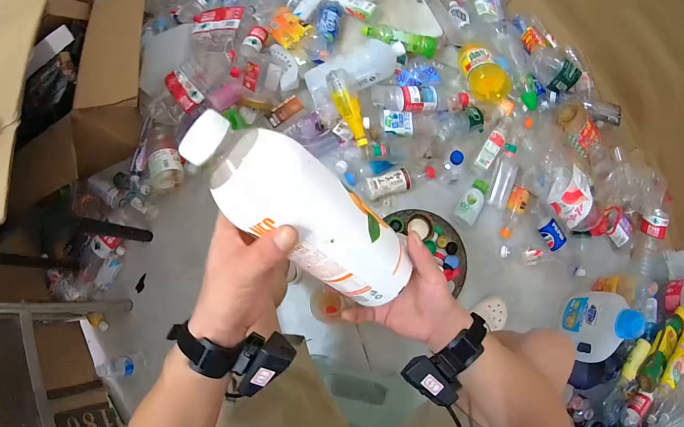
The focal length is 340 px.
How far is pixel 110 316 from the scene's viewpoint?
2.917ft

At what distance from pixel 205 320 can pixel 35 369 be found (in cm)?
62.1

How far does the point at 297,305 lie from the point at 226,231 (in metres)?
0.683

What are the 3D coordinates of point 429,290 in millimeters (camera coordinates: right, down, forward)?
(91, 77, 337)

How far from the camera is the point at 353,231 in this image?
0.277m

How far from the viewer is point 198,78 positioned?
89.1 cm

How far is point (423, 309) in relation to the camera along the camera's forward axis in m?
0.351

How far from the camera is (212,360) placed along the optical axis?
256mm

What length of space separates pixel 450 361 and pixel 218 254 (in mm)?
271

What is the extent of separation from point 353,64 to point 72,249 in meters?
1.050

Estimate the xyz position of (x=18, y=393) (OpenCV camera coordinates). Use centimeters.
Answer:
(-69.3, 40.2, 41.2)

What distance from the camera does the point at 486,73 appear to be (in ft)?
2.757

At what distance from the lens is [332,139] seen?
908 millimetres

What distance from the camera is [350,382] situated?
83.5 cm

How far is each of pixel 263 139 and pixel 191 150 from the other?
52 mm

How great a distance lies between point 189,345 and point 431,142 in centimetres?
75.7

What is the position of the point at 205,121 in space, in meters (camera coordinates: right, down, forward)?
(-0.096, -0.068, 0.226)

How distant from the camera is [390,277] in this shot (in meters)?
0.320
